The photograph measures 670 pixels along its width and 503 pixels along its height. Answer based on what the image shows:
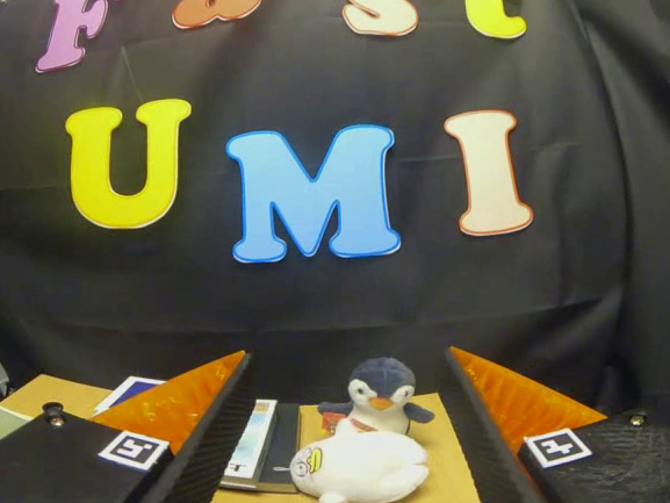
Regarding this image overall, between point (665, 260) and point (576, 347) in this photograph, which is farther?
point (576, 347)

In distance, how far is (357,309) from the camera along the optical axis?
79.6cm

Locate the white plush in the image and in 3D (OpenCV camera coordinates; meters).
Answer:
[358,468], at (0.025, 0.326, 0.419)

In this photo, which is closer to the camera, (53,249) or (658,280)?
(658,280)

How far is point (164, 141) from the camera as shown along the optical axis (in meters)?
0.766

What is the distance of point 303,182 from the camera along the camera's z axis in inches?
30.45

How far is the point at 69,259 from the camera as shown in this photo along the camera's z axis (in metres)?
0.782

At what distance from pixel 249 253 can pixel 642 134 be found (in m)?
0.963

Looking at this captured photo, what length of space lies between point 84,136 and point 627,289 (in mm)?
1400

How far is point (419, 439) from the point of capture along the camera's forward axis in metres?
0.596

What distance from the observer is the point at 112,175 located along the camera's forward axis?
0.773 metres

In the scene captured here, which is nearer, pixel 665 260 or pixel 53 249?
pixel 665 260

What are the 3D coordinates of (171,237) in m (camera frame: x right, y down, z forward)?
(-0.358, -0.027, 0.782)

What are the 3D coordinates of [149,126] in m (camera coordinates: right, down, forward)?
(-0.436, -0.317, 0.762)

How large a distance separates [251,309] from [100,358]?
446 millimetres

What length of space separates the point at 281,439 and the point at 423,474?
0.857ft

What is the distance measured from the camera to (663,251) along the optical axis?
61.6 cm

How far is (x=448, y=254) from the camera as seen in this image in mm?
789
